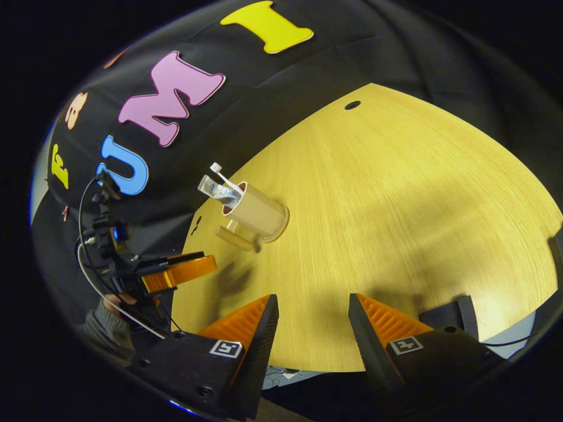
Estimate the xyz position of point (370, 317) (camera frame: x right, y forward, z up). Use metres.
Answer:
(0.056, 0.094, -0.079)

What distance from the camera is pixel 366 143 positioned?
30.8cm

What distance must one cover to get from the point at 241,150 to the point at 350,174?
52.6cm

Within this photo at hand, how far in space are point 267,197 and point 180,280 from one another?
8.77 inches

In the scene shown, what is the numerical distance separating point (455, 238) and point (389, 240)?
0.079m

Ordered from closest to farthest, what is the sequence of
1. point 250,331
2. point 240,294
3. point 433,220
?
point 250,331, point 433,220, point 240,294

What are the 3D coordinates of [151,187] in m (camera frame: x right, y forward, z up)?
(-0.629, 0.741, 0.128)

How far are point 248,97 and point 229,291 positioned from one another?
2.084 ft

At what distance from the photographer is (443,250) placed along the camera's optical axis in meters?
0.131

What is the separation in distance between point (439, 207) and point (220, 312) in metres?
0.464

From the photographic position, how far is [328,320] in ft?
0.602

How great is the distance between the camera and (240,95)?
0.496m

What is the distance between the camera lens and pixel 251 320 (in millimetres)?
103

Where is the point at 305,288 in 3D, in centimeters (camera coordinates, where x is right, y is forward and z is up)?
(3.1, 23.7, -12.1)

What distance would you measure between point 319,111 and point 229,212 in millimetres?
508

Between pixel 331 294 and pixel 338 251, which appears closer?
pixel 331 294

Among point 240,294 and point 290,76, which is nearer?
point 240,294

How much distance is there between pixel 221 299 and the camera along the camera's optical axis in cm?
37.9

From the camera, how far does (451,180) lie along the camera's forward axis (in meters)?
0.153

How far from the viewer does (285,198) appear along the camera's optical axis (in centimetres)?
40.6

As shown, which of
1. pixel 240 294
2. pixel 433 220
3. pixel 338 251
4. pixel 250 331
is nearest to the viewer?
pixel 250 331

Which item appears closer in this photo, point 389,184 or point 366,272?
point 366,272

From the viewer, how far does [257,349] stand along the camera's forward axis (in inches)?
2.85
